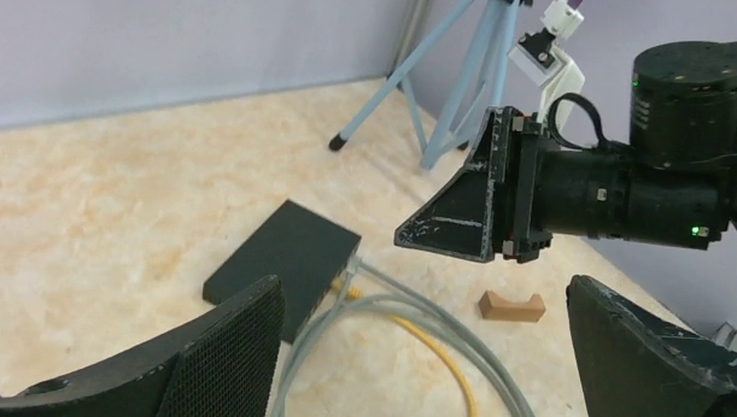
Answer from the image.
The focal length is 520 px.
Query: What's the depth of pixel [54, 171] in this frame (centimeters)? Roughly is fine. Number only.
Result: 60
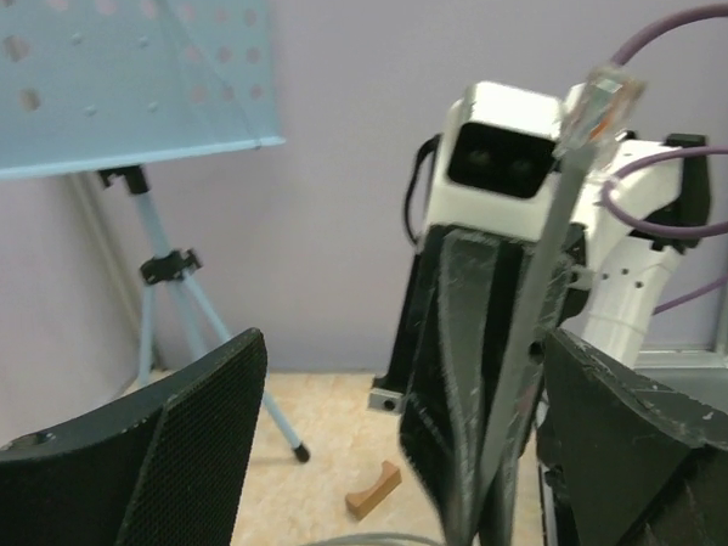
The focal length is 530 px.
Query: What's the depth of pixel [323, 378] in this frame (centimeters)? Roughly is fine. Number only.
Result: 90
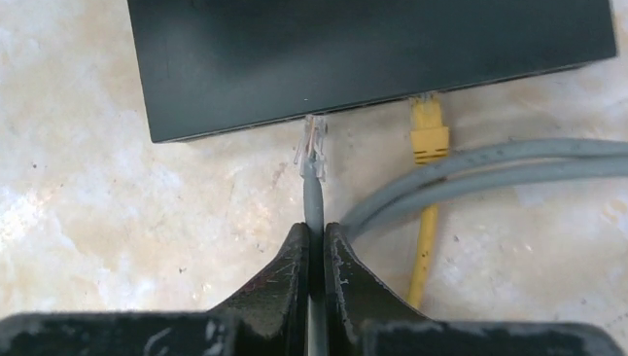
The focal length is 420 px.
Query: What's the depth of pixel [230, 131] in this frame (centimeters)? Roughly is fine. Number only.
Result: 17
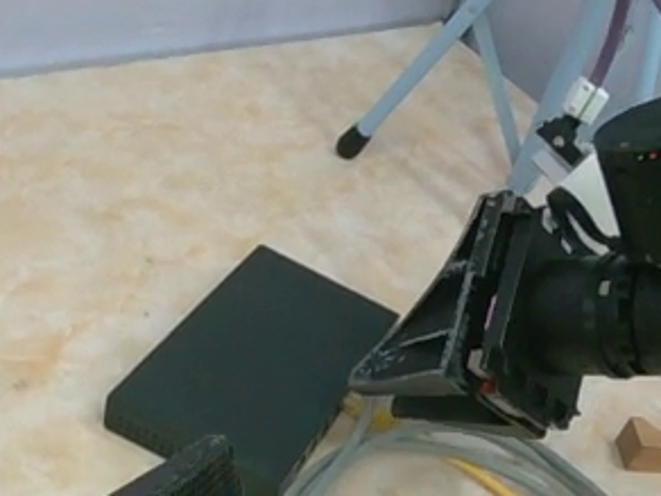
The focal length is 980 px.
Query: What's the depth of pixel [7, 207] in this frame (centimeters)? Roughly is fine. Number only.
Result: 65
